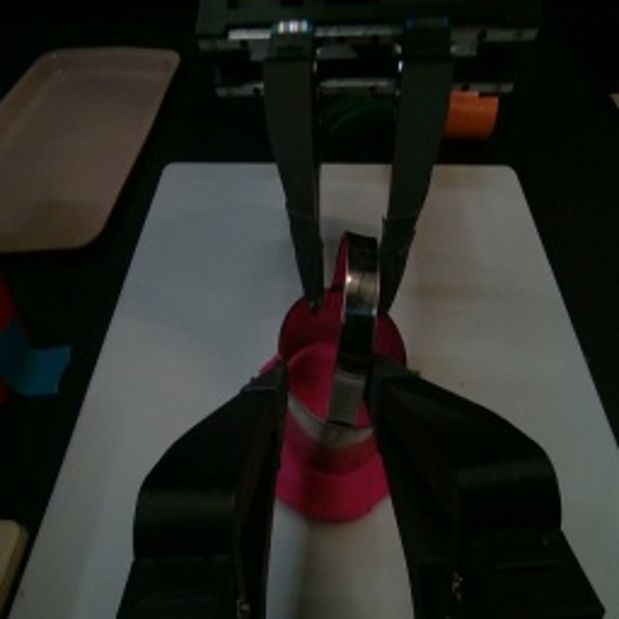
What's the distance to the point at (213, 499) from the camera position?
=> 71 mm.
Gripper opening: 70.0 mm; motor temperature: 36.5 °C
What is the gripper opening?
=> 70.0 mm
Going by depth from the camera, is the point at (337, 475) the nearer one relative to the point at (250, 443)?
=> No.
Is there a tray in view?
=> Yes, there is a tray at the upper left.
Could you estimate how far the point at (431, 54) is from the camera?
=> 139 mm.
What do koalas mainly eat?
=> Eucalyptus leaves.
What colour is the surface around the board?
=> The surface around the board is dark, almost black.
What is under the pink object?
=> A white board.
Estimate depth: the point at (81, 93).
=> 331 mm.
